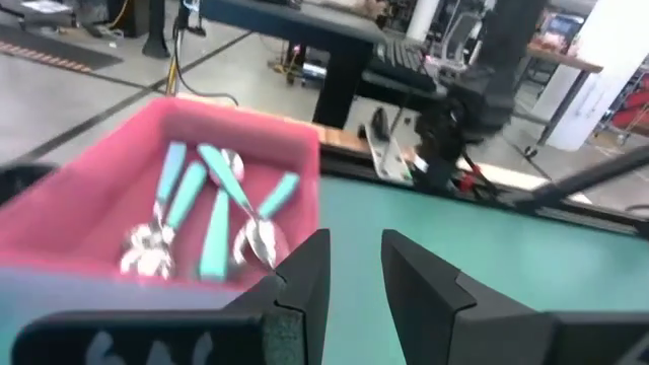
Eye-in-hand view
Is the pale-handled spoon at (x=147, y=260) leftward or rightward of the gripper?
Left.
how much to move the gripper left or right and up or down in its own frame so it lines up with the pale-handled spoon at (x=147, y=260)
5.7 in to the left; 3.1 in down.
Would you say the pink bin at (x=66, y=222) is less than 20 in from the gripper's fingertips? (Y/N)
Y.
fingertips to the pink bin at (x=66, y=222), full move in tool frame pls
7.8 in to the left; 1.9 in down; 4.4 in forward.
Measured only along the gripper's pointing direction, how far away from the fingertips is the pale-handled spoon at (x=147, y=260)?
4.4 in.
